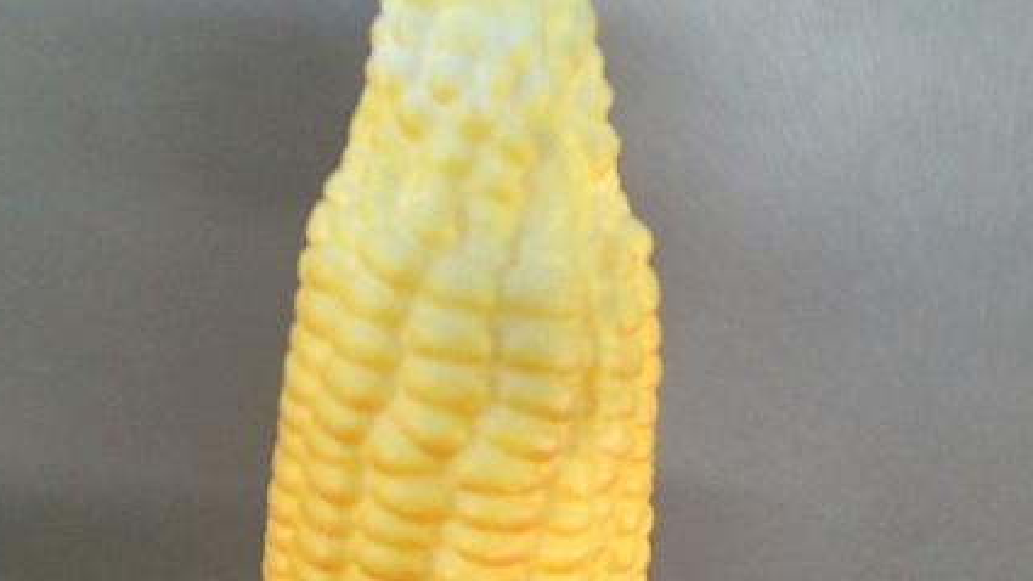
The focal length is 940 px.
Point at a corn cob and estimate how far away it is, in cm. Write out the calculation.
Pixel: (458, 499)
Edge pixels: (280, 416), (651, 440)
Size in pixels = √((651 - 280)² + (440 - 416)²) = 372 px
Actual size ≈ 4.1 cm
Distance from the camera = focal length × actual size / size in pixels = 940 × 4.1 / 372 = 10.4 cm
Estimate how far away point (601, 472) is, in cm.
10.0
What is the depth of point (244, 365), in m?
0.201
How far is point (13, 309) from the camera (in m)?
0.199
